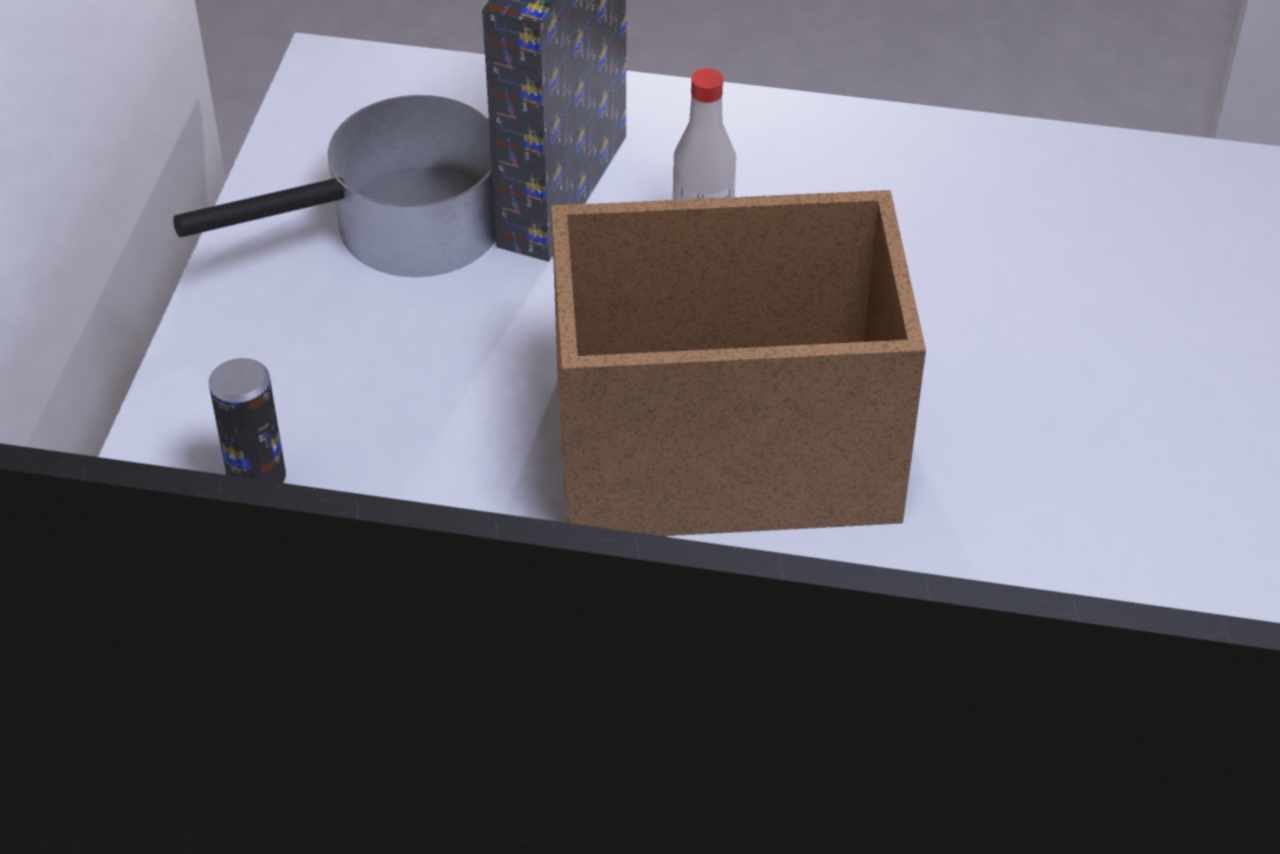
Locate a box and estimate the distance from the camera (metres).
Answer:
(551, 109), 2.138 metres

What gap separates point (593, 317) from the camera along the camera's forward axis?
6.804 feet

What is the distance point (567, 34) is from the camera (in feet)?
6.964

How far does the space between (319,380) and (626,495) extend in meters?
0.355

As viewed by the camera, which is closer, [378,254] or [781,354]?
[781,354]

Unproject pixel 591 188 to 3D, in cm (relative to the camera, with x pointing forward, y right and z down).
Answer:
(232.4, -5.0, -24.4)

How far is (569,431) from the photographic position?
1909mm

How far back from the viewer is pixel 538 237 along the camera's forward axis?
224.0 cm

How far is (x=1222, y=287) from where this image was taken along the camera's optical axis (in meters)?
2.237

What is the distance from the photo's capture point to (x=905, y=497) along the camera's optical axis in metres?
2.002

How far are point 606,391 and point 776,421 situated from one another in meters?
0.151

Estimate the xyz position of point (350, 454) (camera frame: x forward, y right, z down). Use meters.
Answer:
(2.084, -0.266, 0.025)

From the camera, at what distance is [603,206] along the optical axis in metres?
1.987

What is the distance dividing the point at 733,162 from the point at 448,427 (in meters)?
0.369

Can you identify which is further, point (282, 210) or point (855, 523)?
point (282, 210)

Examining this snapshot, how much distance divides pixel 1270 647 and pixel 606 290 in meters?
0.893

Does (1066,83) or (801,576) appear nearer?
(801,576)

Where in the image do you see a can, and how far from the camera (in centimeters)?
(247, 420), 196.8 centimeters

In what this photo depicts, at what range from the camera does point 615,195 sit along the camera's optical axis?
7.638ft
